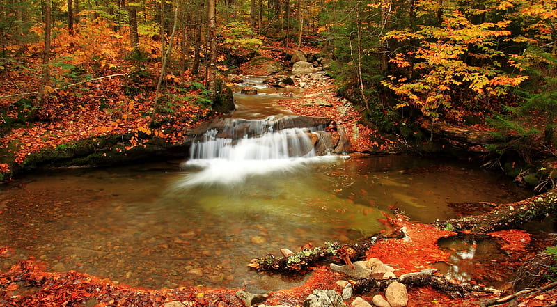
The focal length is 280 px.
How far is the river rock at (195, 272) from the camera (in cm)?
430.1
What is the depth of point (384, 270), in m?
4.18
